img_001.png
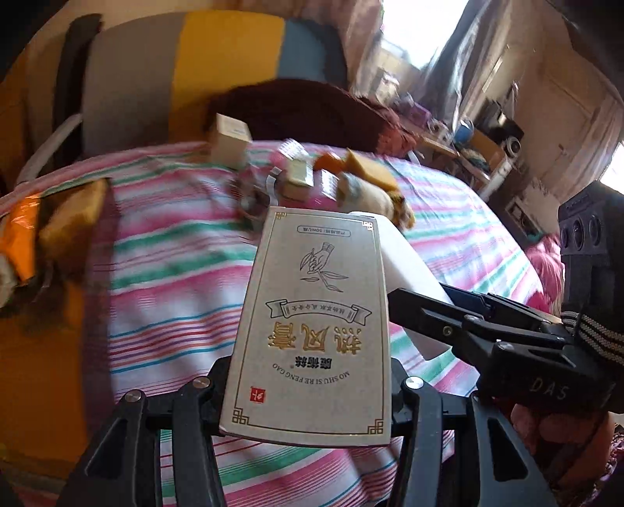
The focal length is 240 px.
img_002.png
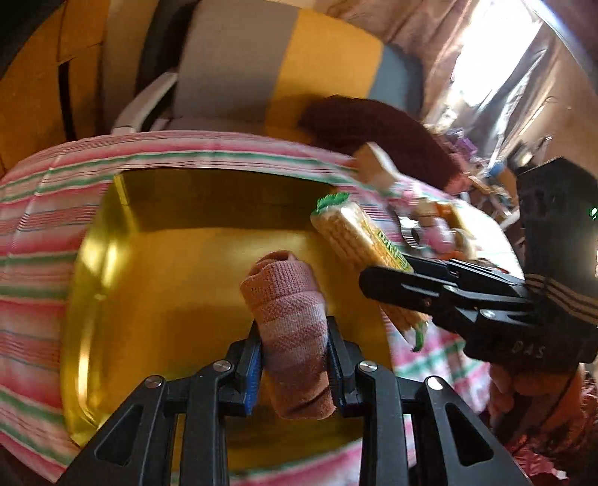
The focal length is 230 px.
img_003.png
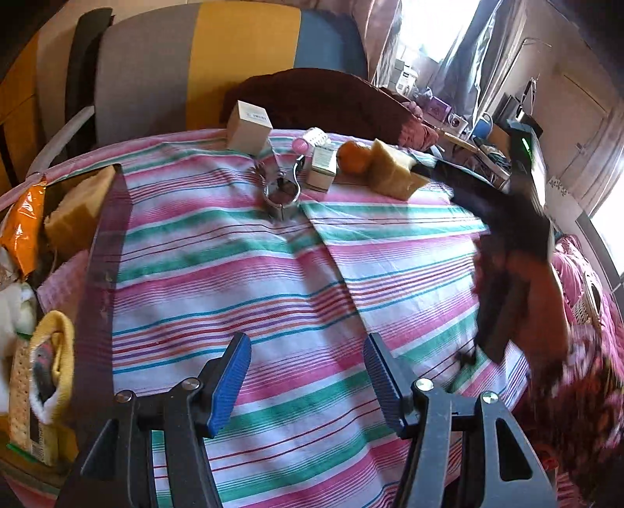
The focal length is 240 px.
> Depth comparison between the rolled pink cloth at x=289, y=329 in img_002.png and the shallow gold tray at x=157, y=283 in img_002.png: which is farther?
shallow gold tray
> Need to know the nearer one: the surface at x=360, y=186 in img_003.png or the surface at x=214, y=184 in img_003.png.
surface at x=214, y=184 in img_003.png
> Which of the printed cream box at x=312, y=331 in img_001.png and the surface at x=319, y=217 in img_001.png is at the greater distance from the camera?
surface at x=319, y=217 in img_001.png
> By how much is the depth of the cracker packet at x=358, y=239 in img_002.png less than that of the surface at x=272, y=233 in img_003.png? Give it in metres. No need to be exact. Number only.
0.10
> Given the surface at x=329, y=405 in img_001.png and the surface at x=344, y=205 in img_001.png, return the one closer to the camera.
surface at x=329, y=405 in img_001.png
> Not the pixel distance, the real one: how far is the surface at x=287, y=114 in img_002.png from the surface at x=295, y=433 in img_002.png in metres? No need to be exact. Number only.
0.96
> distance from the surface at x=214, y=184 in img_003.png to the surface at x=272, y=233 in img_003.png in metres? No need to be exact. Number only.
0.10
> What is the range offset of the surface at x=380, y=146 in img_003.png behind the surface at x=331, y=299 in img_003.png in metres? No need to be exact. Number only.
0.10
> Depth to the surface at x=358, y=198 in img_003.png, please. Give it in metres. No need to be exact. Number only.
0.30
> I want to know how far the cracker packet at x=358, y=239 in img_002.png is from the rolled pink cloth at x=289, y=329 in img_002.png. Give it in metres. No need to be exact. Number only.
0.06
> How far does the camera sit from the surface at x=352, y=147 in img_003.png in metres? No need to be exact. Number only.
0.30
